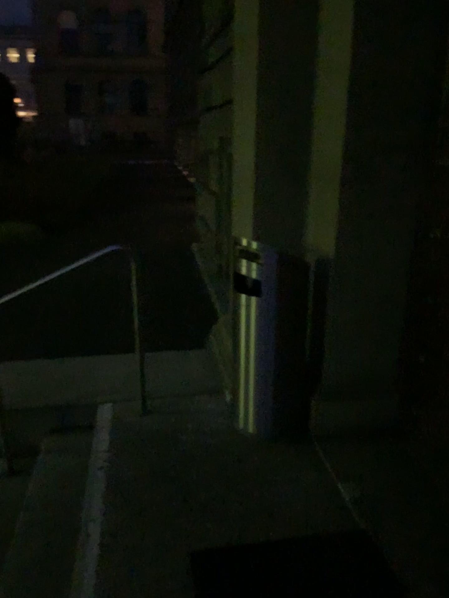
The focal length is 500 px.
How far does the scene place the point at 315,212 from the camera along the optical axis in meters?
2.56

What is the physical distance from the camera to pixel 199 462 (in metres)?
2.40

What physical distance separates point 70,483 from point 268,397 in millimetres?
1071

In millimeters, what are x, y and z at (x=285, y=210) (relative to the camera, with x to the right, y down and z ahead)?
(338, -450, 2746)

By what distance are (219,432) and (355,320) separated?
912 mm

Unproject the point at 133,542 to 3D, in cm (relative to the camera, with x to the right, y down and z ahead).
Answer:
(-35, 96, 194)

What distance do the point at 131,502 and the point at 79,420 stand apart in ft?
3.01

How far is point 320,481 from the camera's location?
226 cm

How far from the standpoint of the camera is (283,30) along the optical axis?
2479 mm

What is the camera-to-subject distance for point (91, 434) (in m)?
2.82

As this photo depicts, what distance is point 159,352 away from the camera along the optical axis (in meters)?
3.57

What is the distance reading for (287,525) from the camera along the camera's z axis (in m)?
2.01

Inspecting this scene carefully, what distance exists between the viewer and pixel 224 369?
3148 mm

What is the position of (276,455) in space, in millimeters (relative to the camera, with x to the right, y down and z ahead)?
(256, 797, 2449)

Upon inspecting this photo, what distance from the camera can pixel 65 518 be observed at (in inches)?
89.0

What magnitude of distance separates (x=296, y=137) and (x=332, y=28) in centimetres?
58

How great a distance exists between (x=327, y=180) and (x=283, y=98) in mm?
544

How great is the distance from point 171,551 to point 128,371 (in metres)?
1.52
